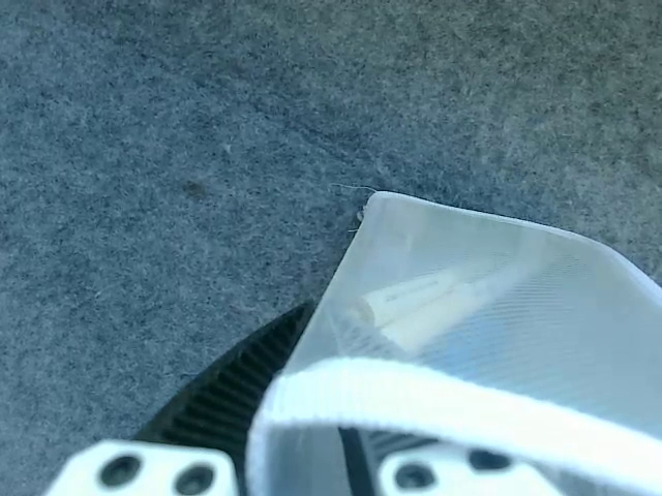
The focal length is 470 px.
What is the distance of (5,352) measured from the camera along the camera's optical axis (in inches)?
9.25

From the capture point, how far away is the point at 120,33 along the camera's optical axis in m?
0.230

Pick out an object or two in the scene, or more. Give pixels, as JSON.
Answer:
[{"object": "white zipper band", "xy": [415, 386]}, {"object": "see-through white mesh pouch", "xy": [486, 309]}]

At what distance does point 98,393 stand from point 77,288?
0.176 ft

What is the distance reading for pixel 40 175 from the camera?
0.761 ft

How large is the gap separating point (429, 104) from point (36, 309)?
22.1 cm

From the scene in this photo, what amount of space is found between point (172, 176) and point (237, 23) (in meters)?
0.082

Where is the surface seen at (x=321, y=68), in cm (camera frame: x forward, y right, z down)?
(22.9, -0.5, -9.1)

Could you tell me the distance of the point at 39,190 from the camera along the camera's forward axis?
0.232 metres

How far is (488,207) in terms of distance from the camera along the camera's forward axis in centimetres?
23.1

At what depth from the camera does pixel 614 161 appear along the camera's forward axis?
0.230 m

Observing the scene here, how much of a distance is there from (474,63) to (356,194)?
0.086 meters

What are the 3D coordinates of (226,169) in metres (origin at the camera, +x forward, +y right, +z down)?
(0.231, -0.052, -0.042)

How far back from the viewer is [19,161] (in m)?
0.232

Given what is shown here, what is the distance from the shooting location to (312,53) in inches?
9.02
